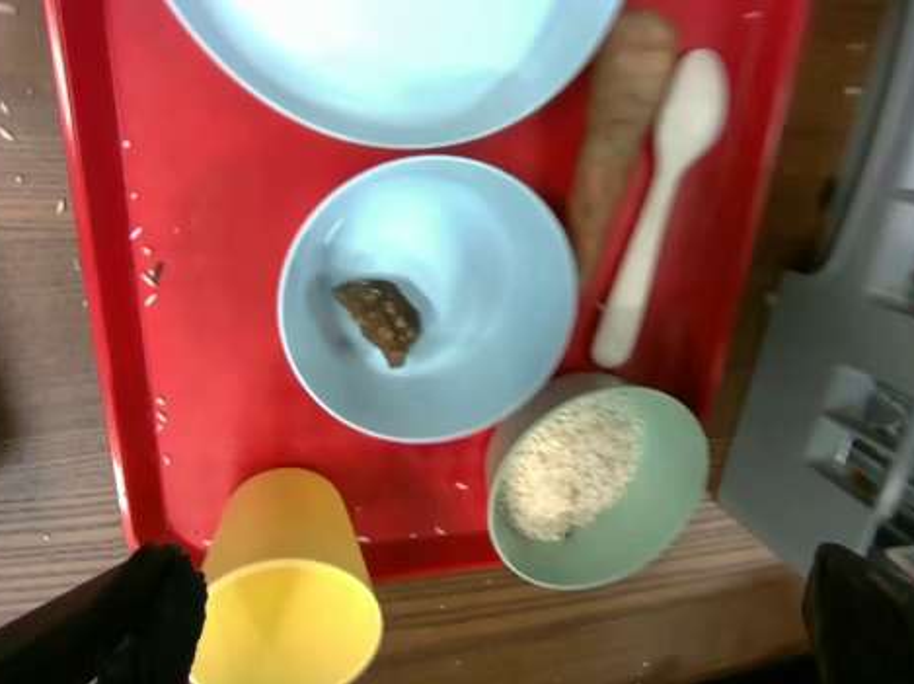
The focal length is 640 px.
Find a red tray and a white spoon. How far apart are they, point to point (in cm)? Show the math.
Red tray: at (197, 166), depth ≈ 25.0 cm
White spoon: at (694, 104), depth ≈ 29.4 cm
Difference in the image plane ≈ 21.5 cm
Depth difference = 29.4 - 25.0 = 4.4 cm
Distance = √(difference in the image plane² + depth difference²) = √(21.5² + 4.4²) = 21.9 cm
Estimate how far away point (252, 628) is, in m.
0.279
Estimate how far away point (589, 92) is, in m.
0.281
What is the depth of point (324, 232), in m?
0.260
